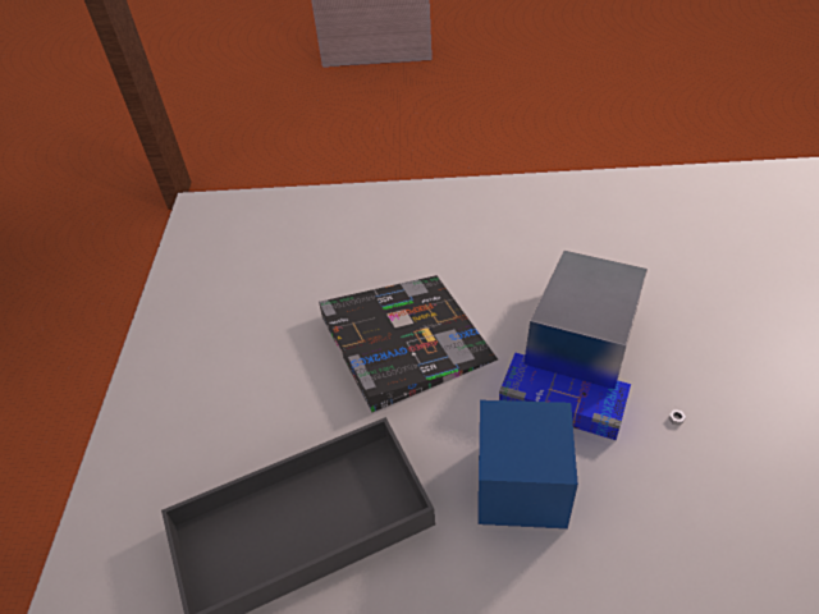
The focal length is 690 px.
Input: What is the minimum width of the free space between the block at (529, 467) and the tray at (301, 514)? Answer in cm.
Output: approx. 2.8 centimeters
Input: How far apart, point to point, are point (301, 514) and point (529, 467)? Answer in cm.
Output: approx. 15.8 centimeters
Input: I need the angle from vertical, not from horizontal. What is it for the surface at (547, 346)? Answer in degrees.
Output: approx. 11°
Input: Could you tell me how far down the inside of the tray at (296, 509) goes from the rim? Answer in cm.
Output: approx. 2.0 centimeters
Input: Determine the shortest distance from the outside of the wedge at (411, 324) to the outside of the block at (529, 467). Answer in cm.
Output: approx. 6.3 centimeters
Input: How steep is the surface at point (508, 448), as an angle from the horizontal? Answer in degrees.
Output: approx. 0°
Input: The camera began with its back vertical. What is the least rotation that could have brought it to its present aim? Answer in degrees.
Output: approx. 47°
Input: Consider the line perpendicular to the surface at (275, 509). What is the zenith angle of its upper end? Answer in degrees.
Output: approx. 0°
